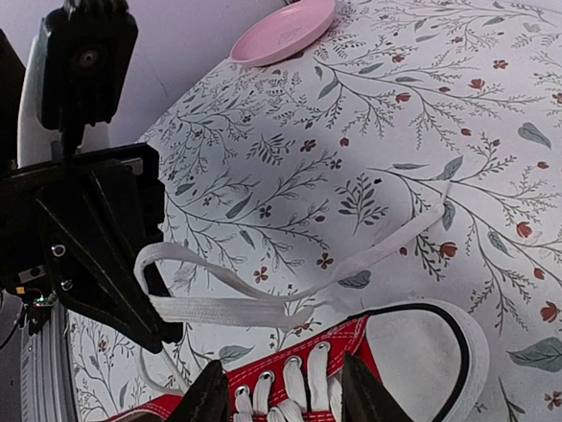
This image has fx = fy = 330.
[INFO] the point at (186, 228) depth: 34.1 cm
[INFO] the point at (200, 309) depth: 10.0 cm
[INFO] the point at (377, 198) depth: 24.0 cm
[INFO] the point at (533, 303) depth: 14.2 cm
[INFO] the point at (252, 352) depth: 22.0 cm
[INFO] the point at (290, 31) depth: 50.9 cm
